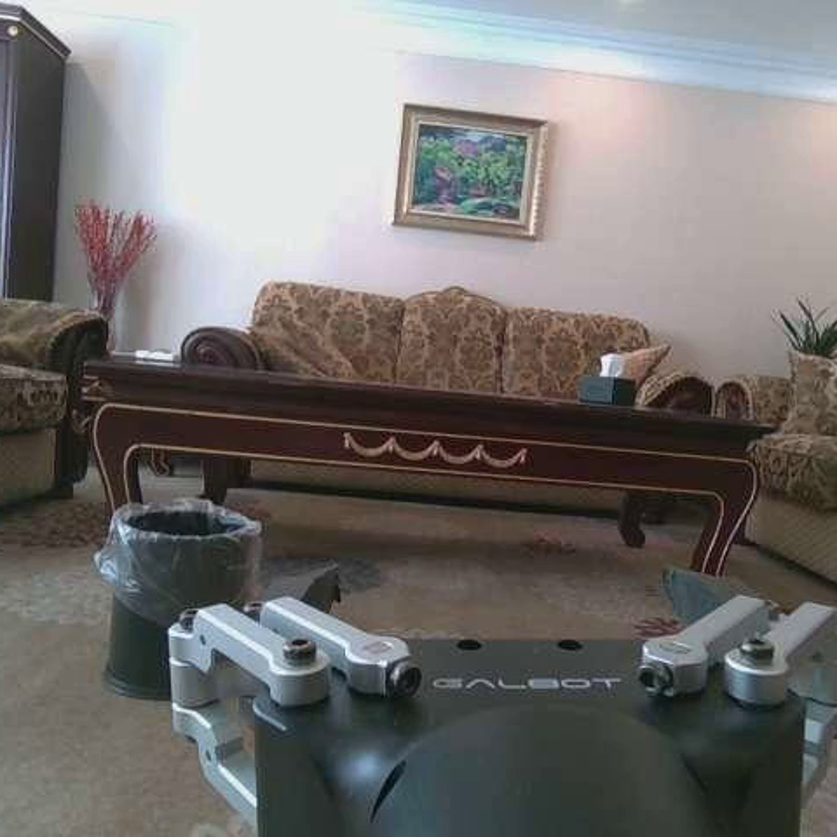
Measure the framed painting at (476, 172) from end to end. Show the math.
Physical span ≈ 79.1 cm
Edge pixels: (399, 164), (543, 179)
Apparent span = √((543 − 399)² + (179 − 164)²) = 145 px
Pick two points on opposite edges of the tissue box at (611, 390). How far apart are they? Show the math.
Physical span ≈ 17.2 cm
Edge pixels: (579, 388), (636, 393)
Apparent span = √((636 − 579)² + (393 − 388)²) = 57 px
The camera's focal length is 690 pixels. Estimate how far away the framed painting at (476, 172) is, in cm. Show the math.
Depth = focal length × physical span / apparent span = 690 × 79.1 / 145 = 376.4 cm
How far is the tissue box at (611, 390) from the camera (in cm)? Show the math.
Depth = focal length × physical span / apparent span = 690 × 17.2 / 57 = 208.2 cm
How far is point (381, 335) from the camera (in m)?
3.467
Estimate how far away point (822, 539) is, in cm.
212.2
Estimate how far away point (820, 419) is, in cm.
248.1
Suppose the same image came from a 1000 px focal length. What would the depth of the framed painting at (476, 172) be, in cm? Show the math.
Depth = focal length × physical span / apparent span = 1000 × 79.1 / 145 = 545.5 cm
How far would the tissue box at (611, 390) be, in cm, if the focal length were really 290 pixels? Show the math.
Depth = focal length × physical span / apparent span = 290 × 17.2 / 57 = 87.5 cm
